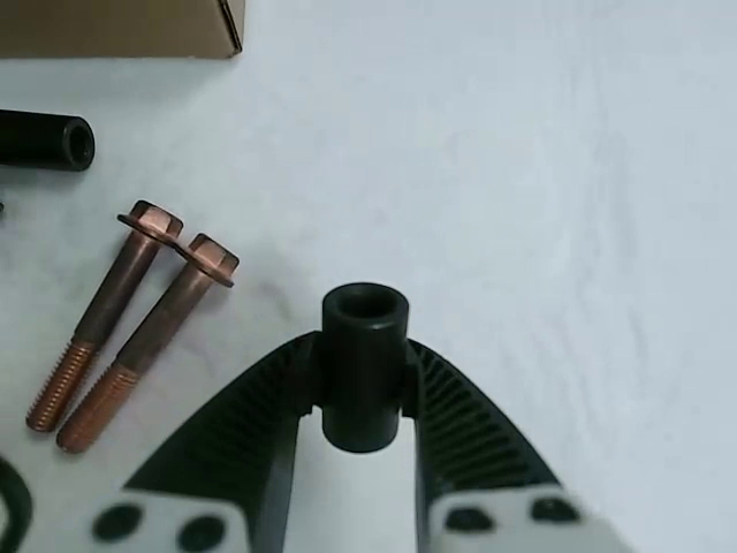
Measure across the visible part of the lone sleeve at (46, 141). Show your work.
Actual span: about 1.7 cm
Opposite edges: (44, 168), (49, 114)
Span in pixels = sqrt((49 - 44)^2 + (168 - 114)^2) = 54 px
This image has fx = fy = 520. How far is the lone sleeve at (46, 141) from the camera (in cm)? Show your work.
Depth = focal length * actual span / span in pixels = 520 * 1.7 / 54 = 16.4 cm
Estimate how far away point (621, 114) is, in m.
0.18
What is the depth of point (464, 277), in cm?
17.0
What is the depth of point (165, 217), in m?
0.16
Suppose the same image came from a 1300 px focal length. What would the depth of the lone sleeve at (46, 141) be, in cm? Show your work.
Depth = focal length * actual span / span in pixels = 1300 * 1.7 / 54 = 40.9 cm
